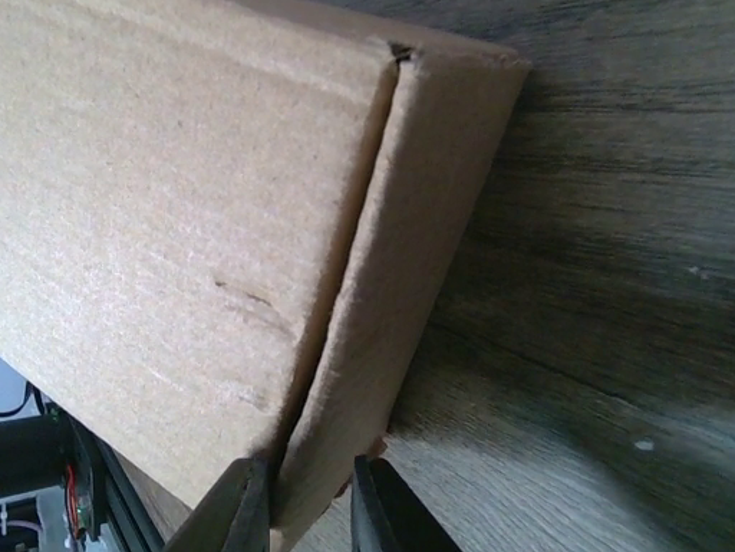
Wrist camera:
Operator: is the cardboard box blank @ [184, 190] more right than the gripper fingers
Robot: nope
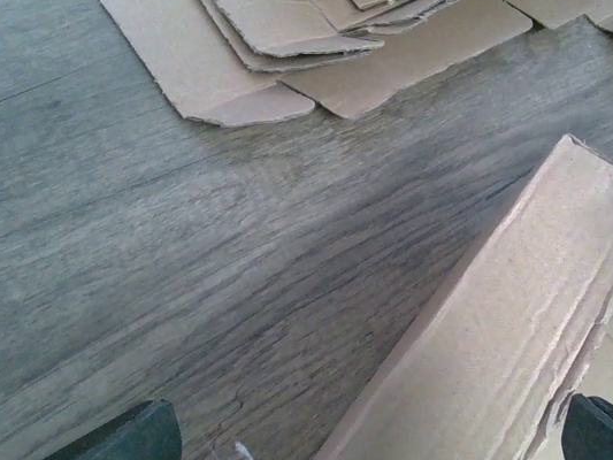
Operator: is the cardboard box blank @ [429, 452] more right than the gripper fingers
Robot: yep
